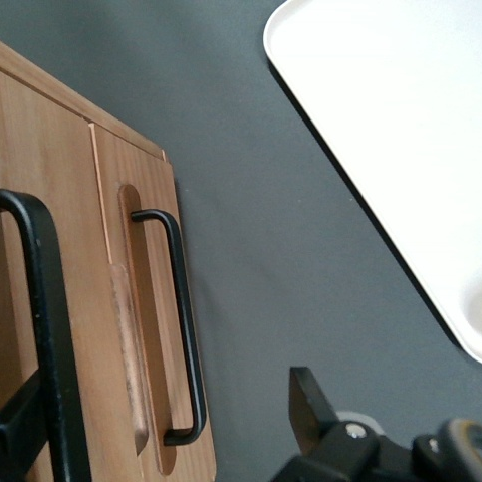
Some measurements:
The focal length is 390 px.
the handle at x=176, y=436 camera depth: 275 mm
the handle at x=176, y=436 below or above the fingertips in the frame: below
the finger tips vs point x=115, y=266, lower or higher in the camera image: lower
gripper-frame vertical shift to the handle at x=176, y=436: 100 mm down
